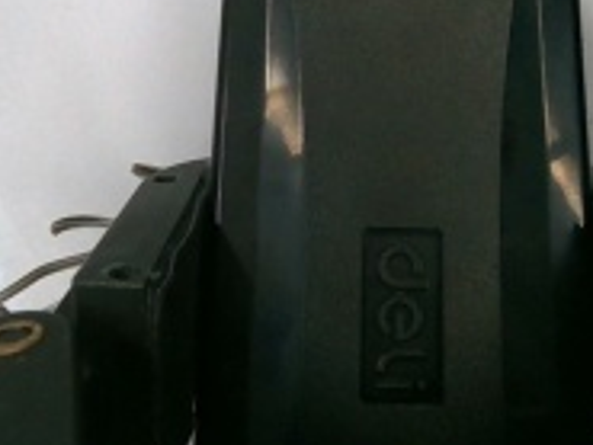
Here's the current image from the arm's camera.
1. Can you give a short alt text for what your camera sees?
Close-up of a black deli-branded object
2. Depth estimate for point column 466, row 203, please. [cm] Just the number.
8
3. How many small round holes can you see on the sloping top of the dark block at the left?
I can see two small round holes on it.
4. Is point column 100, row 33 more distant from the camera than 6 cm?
Yes
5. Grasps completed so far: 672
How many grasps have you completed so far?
672 grasps
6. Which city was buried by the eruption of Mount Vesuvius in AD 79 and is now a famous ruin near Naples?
Pompeii
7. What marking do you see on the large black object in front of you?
It has the word "deli" in raised letters inside a recessed rectangle.
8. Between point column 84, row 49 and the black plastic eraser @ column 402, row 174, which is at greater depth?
point column 84, row 49
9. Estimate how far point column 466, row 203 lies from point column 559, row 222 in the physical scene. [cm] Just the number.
1
